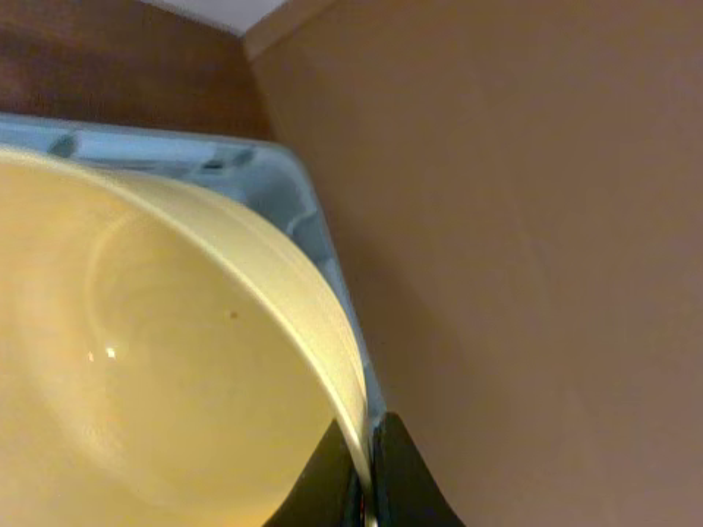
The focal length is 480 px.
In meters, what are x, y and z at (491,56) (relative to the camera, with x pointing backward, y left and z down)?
(-0.370, -0.110, -0.163)

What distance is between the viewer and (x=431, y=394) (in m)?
0.432

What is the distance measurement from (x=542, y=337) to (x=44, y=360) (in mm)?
346

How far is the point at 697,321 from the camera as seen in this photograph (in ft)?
1.085

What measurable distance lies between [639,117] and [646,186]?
1.93 inches

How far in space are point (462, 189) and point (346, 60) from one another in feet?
0.512

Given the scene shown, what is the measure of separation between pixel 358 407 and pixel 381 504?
0.92 inches

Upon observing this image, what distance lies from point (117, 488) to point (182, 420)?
0.026 metres

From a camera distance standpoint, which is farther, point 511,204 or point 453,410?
point 453,410

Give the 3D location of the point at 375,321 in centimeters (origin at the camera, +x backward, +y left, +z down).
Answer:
(-44.7, -2.3, 5.4)

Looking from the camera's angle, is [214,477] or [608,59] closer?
[214,477]

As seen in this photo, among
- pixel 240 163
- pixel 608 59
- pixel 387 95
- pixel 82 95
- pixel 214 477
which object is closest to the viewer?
pixel 214 477

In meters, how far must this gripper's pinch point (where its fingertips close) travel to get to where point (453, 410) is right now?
0.355

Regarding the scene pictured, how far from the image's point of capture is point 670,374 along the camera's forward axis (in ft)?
1.125

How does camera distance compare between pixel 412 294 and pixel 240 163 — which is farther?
pixel 412 294

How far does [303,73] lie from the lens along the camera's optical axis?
1.451ft

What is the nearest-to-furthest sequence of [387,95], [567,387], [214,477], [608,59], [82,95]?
[214,477]
[82,95]
[608,59]
[567,387]
[387,95]

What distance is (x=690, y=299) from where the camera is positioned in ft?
1.087

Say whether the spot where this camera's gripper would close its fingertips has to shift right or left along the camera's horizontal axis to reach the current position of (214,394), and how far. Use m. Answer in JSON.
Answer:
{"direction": "left", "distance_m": 0.044}

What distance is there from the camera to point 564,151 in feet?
1.167

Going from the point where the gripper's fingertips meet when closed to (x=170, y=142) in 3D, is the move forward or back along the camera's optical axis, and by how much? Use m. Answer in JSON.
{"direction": "forward", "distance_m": 0.113}

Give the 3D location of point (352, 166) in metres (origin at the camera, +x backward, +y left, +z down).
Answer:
(-0.437, -0.001, -0.089)

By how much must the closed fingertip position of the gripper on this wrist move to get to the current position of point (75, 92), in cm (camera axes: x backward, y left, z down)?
(-19.5, 16.9, -13.9)

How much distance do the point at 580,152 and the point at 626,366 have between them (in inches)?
6.51

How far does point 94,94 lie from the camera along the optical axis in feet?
0.988

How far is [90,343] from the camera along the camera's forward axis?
0.146m

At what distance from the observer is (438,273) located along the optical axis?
0.415 meters
